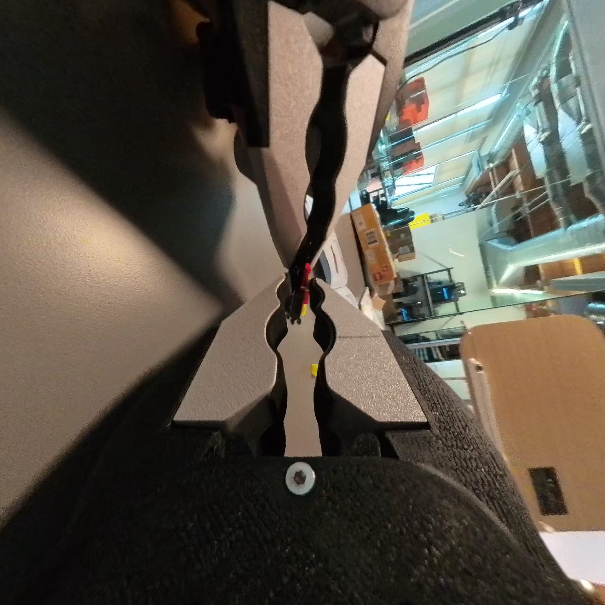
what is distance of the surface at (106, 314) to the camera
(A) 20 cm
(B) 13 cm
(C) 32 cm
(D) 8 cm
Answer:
D
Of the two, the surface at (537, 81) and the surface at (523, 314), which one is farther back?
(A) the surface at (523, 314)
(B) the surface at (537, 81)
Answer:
A
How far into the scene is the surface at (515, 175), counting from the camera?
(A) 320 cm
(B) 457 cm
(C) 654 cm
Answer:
B
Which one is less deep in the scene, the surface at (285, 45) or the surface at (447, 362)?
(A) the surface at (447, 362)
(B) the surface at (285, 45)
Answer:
B
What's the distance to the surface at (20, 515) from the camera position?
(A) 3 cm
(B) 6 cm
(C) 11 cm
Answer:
B
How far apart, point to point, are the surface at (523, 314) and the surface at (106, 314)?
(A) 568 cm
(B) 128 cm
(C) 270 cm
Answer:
A
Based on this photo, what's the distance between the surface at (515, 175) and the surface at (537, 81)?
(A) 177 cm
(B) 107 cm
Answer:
A
